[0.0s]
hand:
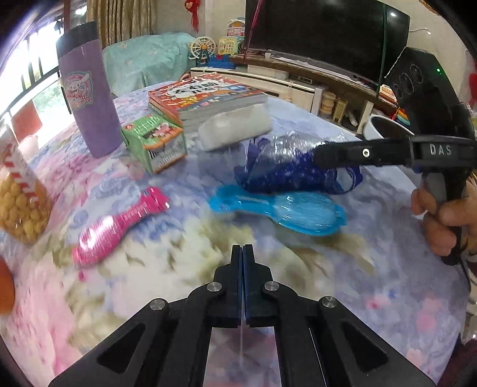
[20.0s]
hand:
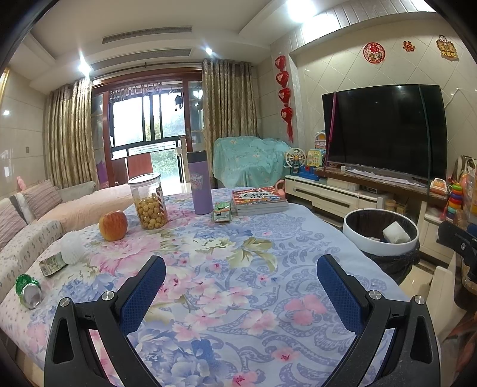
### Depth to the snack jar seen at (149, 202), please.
The depth is 467 millimetres.

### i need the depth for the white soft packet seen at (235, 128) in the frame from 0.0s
That's 122 millimetres.

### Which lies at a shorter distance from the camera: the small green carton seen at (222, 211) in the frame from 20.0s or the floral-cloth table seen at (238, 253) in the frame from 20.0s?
the floral-cloth table

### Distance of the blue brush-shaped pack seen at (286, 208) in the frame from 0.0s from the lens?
Depth: 115 millimetres.

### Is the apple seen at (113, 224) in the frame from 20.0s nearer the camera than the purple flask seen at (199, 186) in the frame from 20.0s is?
yes

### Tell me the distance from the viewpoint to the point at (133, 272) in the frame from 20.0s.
Roughly 287 millimetres from the viewpoint.

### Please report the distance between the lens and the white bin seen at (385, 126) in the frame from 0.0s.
Around 254 millimetres.

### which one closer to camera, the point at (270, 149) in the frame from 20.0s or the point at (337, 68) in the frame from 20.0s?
The point at (337, 68) in the frame from 20.0s is nearer the lens.

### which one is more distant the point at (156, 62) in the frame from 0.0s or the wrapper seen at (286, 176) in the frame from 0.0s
The point at (156, 62) in the frame from 0.0s sits farther back.

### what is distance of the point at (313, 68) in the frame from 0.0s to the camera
Maybe 916 millimetres.

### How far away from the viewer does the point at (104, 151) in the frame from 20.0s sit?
It's roughly 2074 millimetres from the lens.

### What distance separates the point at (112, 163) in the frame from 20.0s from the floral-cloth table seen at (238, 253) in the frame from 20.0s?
It comes to 2751 millimetres.

